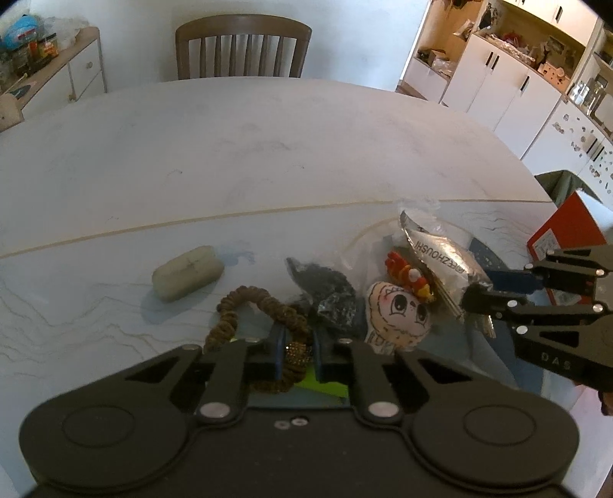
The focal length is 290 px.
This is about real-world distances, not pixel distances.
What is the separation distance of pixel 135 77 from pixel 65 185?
0.910m

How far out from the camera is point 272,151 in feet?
0.939

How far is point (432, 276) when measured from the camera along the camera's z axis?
0.182 meters

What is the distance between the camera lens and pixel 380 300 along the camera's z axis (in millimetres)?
174

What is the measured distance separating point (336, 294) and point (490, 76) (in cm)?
250.4

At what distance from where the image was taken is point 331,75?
1041 millimetres

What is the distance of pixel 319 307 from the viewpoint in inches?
6.18

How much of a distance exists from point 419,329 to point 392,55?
1.308m

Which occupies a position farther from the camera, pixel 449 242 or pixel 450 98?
pixel 450 98

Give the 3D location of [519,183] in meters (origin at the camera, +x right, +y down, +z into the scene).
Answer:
(0.392, -0.141, 0.389)

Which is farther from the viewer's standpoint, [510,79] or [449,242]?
[510,79]

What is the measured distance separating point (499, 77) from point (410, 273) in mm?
2408

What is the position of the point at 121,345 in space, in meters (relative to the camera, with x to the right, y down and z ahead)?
(-0.120, 0.056, 0.158)

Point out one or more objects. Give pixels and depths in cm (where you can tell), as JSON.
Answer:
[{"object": "red box", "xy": [566, 233]}, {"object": "doll-face plush", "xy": [398, 310], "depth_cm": 17.1}, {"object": "small red toy", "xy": [404, 270], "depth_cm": 18.9}, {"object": "green tube", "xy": [329, 387]}, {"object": "wooden chair", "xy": [243, 24], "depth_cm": 67.6}, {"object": "brown hair scrunchie", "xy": [245, 302], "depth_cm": 18.1}]

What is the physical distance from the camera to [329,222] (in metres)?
0.244

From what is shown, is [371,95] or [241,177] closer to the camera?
[241,177]

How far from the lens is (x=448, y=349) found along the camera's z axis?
19.7cm

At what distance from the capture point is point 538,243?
270 mm
